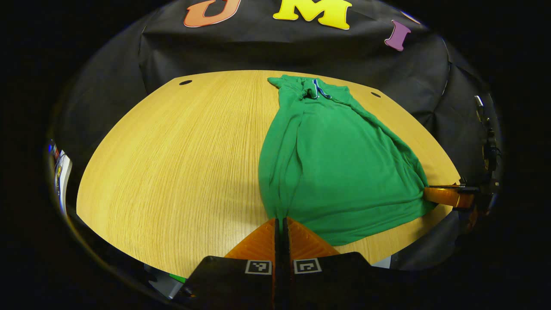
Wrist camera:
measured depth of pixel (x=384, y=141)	0.214 m.
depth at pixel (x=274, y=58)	0.440 m.
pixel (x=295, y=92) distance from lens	0.316 m.
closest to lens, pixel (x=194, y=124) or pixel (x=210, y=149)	Pixel (x=210, y=149).
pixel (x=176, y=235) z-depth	0.106 m.
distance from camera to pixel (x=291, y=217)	0.136 m.
